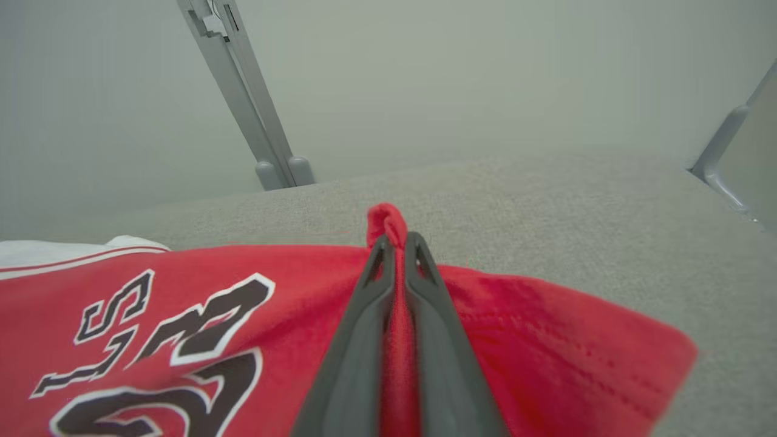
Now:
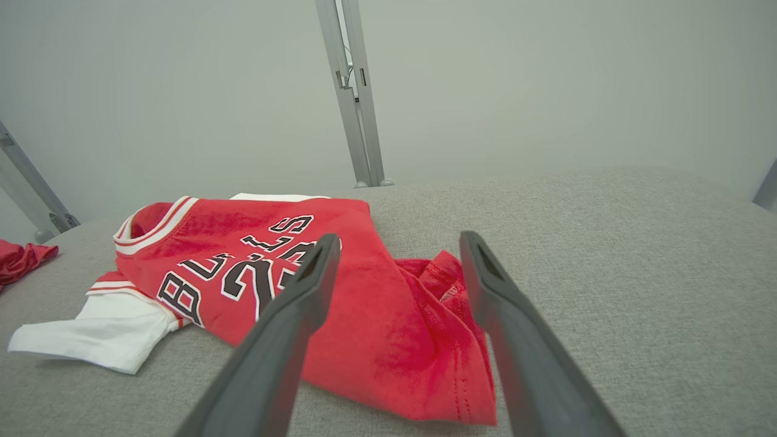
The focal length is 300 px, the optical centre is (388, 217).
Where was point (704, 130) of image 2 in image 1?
[652, 93]
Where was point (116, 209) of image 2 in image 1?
out of view
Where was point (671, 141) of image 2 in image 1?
[616, 107]
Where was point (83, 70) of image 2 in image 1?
out of view
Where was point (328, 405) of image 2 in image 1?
out of view
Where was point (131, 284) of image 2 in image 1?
out of view
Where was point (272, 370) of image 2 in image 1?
on the gripper
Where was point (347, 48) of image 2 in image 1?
out of view
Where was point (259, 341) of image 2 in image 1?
on the gripper
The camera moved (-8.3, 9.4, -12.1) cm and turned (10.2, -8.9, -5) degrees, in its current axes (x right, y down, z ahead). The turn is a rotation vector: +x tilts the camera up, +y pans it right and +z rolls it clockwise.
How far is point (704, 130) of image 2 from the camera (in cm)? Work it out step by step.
Same point in image 1: (652, 93)
Lens distortion: too large to triangulate
Estimated depth ≈ 62.0 cm
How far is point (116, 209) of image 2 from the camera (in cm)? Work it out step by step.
Same point in image 1: out of view, so can't triangulate
Estimated depth ≈ 89.5 cm
